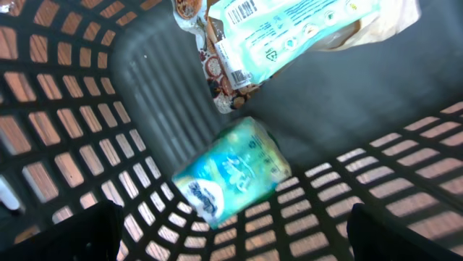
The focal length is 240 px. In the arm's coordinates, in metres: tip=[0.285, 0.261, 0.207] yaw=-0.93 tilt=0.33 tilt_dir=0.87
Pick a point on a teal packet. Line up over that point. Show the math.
Teal packet: at (235, 174)
Spot straight below the gripper: (238, 166)
Error right in the picture ≈ -0.002 m
Error up in the picture ≈ -0.005 m
Picture right, in the arm's axes = (cos(yaw), sin(yaw)) = (cos(-0.93), sin(-0.93)) = (0.598, -0.802)
Picture up, in the arm's axes = (-sin(yaw), cos(yaw)) = (0.802, 0.598)
Move = error right × picture right + error up × picture up = -0.002 × (0.598, -0.802) + (-0.005) × (0.802, 0.598) = (-0.005, -0.001) m
Goal = tip + move = (0.285, 0.261) + (-0.005, -0.001) = (0.280, 0.260) m
Length of the move = √((-0.005)² + (-0.001)²) = 0.005 m
Already lined up (within 0.02 m)? 0.005 < 0.02, so yes
